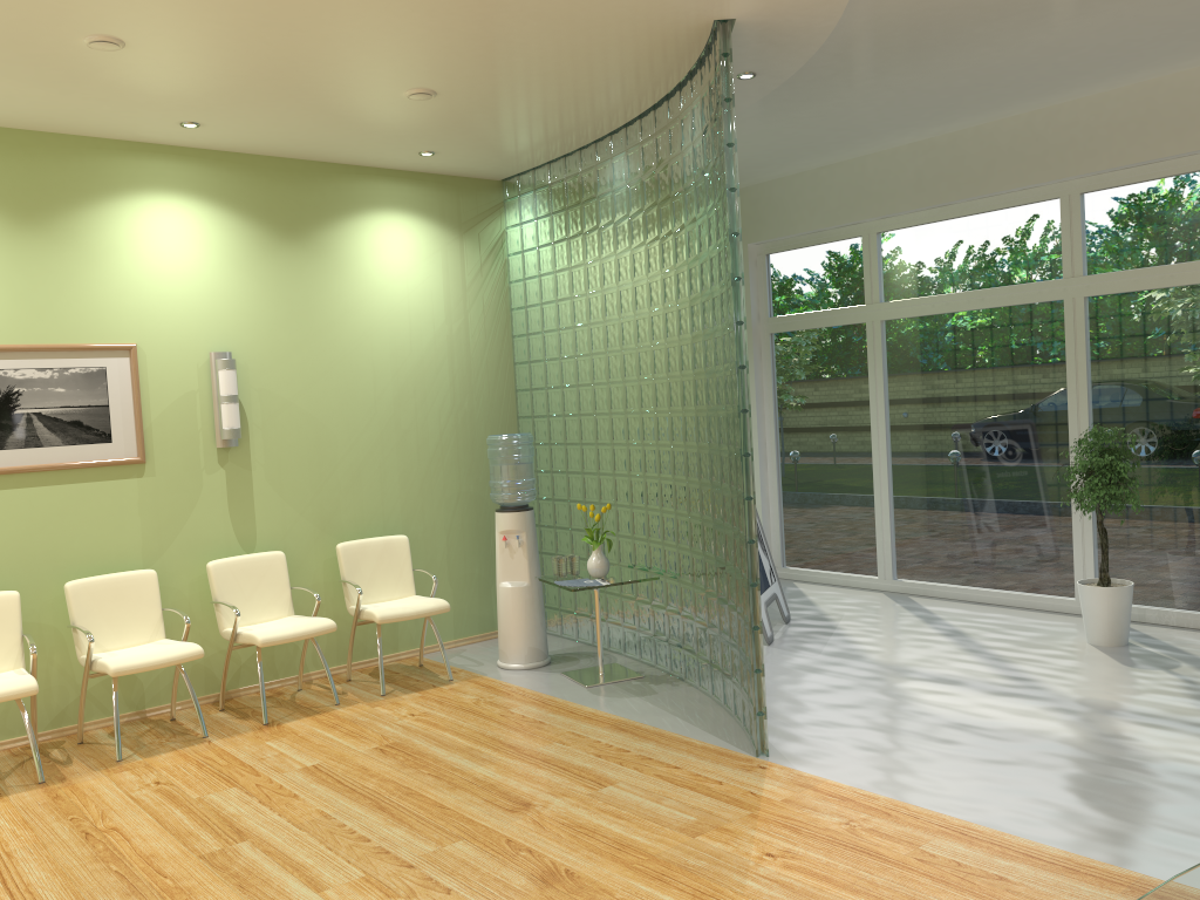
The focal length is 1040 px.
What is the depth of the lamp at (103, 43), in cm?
447.8
